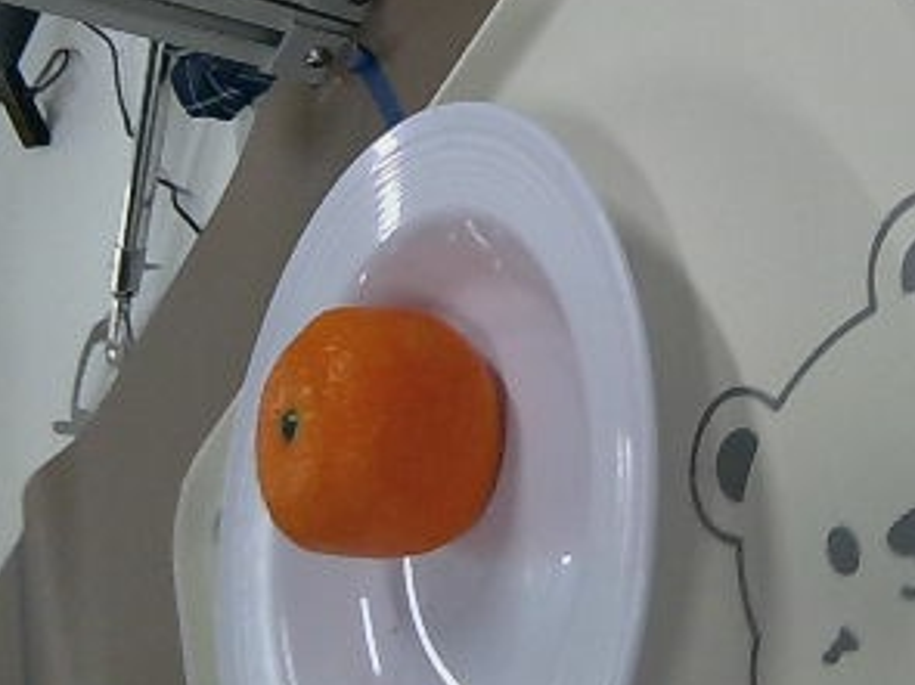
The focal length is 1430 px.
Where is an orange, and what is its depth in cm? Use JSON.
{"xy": [383, 404], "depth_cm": 34.5}
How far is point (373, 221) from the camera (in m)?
0.41
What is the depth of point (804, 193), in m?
0.31
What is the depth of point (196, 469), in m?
0.54
